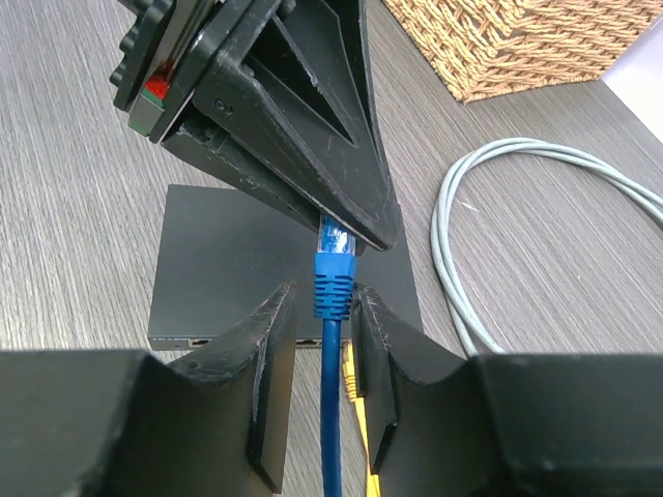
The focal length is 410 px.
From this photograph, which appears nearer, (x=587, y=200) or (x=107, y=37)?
(x=107, y=37)

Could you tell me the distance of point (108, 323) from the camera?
22.8cm

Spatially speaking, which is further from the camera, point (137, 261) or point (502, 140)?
point (502, 140)

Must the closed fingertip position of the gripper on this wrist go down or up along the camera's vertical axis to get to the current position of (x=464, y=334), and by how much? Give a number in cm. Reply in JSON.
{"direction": "down", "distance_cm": 4.1}

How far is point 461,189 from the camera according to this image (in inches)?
13.94

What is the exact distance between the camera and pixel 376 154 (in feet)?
0.467

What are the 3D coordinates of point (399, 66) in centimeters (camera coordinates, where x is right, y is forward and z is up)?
(6.9, 42.0, 18.9)

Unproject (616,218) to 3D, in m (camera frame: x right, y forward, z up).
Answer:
(0.275, 0.389, 0.028)

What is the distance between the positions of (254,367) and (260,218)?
188 millimetres

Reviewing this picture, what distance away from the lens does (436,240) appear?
0.309 m

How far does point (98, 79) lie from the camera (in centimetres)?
31.2

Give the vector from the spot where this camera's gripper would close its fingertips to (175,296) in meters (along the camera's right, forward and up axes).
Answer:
(-0.083, 0.071, -0.009)

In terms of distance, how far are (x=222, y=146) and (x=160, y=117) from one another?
0.019 metres

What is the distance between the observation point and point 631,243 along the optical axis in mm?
377

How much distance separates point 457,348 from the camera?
0.277m

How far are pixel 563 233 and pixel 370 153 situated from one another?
0.293 metres

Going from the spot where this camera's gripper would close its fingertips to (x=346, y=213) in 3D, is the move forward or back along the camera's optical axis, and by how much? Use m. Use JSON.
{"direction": "back", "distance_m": 0.019}

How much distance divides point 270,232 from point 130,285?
9.0 cm

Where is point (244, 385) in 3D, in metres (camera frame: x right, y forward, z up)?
(-0.014, 0.064, -0.022)

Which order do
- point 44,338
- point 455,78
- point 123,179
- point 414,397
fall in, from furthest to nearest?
point 455,78 > point 123,179 > point 44,338 > point 414,397

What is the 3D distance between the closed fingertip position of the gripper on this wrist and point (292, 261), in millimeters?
102

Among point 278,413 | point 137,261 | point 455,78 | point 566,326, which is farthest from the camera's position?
point 455,78

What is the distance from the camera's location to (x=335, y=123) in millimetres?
130

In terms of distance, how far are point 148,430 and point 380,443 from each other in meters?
0.049

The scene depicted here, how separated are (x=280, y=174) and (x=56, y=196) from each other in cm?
21.0

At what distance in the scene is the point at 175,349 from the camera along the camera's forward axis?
226mm
